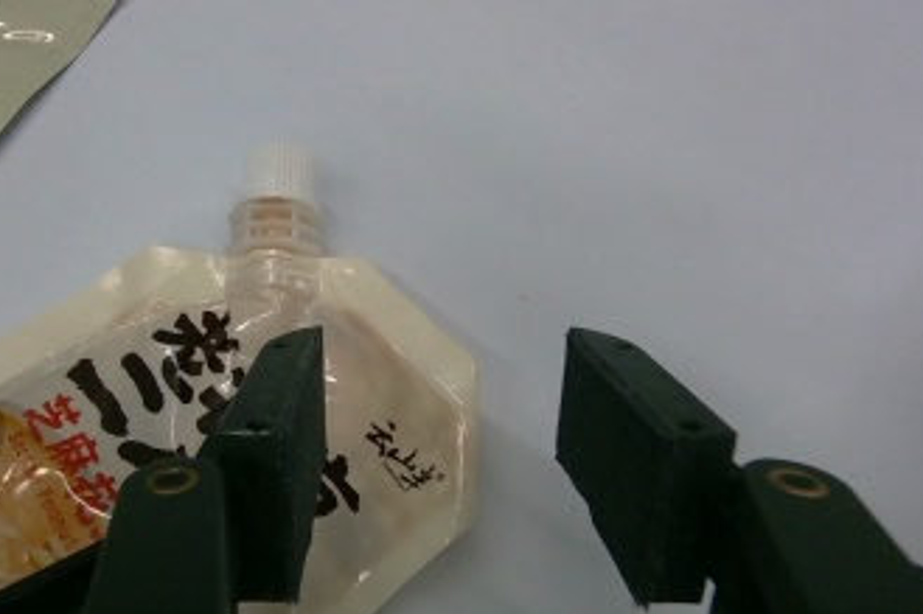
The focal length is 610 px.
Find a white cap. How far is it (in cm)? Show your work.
Location: (279, 161)
Opposite edges: (247, 167), (314, 178)
Size in pixels = sqrt((314 - 247)^2 + (178 - 167)^2) = 68 px
Actual size ≈ 1.8 cm
Distance from the camera = focal length * actual size / size in pixels = 610 * 1.8 / 68 = 16.1 cm
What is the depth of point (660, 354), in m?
0.143
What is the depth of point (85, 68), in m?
0.178
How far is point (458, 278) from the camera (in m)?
0.150
